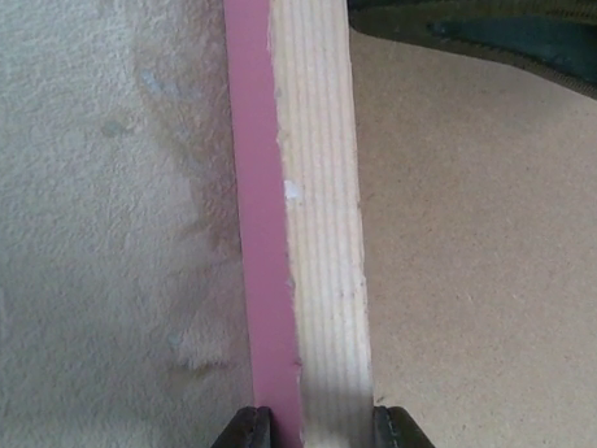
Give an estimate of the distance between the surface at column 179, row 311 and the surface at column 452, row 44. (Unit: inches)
Around 2.9 inches
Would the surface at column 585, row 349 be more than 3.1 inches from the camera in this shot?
Yes
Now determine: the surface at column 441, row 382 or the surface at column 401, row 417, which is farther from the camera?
The surface at column 441, row 382
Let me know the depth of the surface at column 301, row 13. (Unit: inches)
Around 3.3 inches
